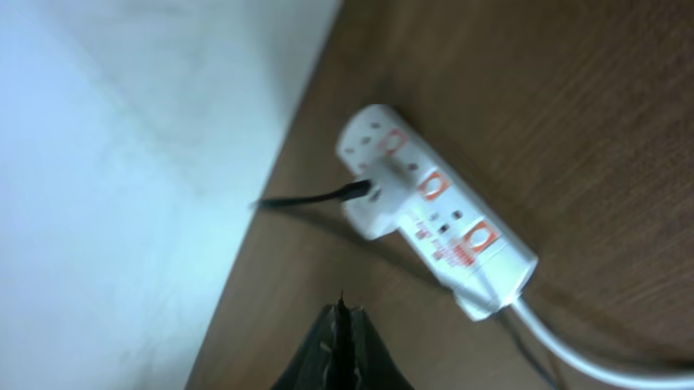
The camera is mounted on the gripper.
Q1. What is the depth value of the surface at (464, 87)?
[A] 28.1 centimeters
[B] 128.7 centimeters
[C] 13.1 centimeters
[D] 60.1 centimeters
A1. A

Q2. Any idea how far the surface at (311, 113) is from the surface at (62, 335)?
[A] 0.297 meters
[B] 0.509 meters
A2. B

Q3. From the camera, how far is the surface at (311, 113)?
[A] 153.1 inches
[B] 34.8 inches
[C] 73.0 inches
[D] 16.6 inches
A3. D

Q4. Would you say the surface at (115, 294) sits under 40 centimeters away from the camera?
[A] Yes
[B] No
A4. B

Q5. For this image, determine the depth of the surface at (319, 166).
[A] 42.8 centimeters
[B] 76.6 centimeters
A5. A

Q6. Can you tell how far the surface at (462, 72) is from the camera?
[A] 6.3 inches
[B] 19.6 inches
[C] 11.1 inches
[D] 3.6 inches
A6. C

